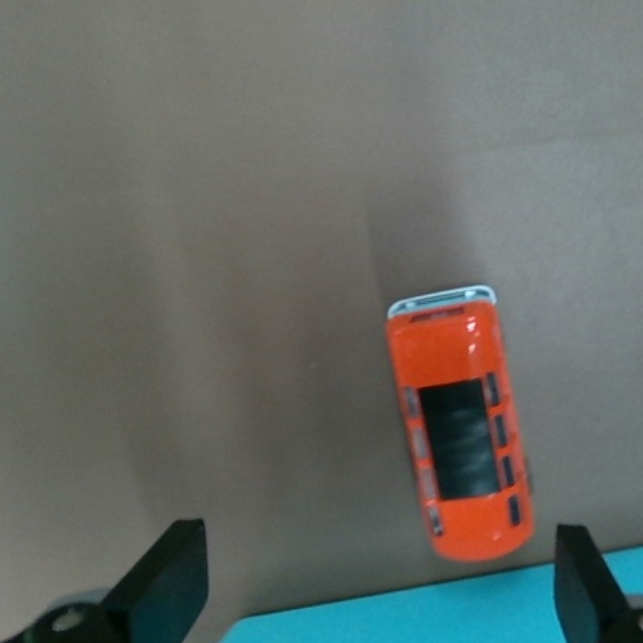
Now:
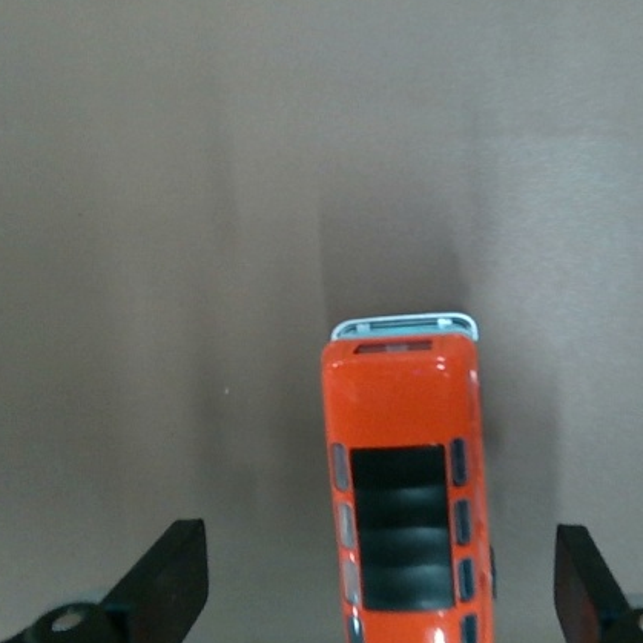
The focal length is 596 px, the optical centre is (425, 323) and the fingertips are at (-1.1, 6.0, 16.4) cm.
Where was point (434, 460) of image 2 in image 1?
[474, 390]
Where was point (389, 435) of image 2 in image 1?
[441, 376]
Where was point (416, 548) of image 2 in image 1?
[469, 453]
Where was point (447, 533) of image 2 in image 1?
[490, 440]
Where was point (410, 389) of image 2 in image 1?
[452, 343]
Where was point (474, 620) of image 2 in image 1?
[517, 499]
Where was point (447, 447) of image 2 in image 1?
[483, 380]
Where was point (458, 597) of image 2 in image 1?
[502, 484]
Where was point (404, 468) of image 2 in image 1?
[454, 398]
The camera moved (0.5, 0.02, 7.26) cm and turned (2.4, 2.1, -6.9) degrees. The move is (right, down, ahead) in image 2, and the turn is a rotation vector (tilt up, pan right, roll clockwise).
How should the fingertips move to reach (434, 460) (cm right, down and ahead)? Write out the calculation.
In image 1: (474, 390)
Lens distortion: small
Corrected for the turn = (474, 390) rotated by (-2.4, -2.1, 6.9) degrees = (442, 419)
Shift in y = 419 - 460 = -41 px
Pixels from centre = 419 - 323 = 96 px
Depth = (focal length * move down - pixels from centre * move ahead) / shift = (596 * 0.02 - 96 * 7.26) / (-41) = (11.92 - 696.96) / (-41) = -685.04 / (-41) = 16.7 cm
Right of the camera = (x - centre x) * depth / focal length = (434 - 425) * 16.7 / 596 = 0.3 cm
Down from the camera = (y - centre y) * depth / focal length = (460 - 323) * 16.7 / 596 = 3.8 cm
From the fingertips = (right, down, depth) - fingertips = (0.3, 3.8, 16.7) - (-1.1, 6.0, 16.4) = (1.4, -2.2, 0.3) cm
Between the fingers? no
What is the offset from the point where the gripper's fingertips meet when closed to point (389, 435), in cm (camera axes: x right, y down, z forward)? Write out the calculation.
In image 1: (441, 376)
Lens distortion: small
Corrected for the turn = (441, 376) rotated by (-2.4, -2.1, 6.9) degrees = (411, 401)
Shift in y = 401 - 435 = -34 px
Pixels from centre = 401 - 323 = 78 px
Depth = (focal length * move down - pixels from centre * move ahead) / shift = (596 * 0.02 - 78 * 7.26) / (-34) = (11.92 - 566.28) / (-34) = -554.36 / (-34) = 16.3 cm
Right of the camera = (x - centre x) * depth / focal length = (389 - 425) * 16.3 / 596 = -1.0 cm
Down from the camera = (y - centre y) * depth / focal length = (435 - 323) * 16.3 / 596 = 3.1 cm
From the fingertips = (right, down, depth) - fingertips = (-1.0, 3.1, 16.3) - (-1.1, 6.0, 16.4) = (0.1, -2.9, -0.1) cm
Between the fingers? no
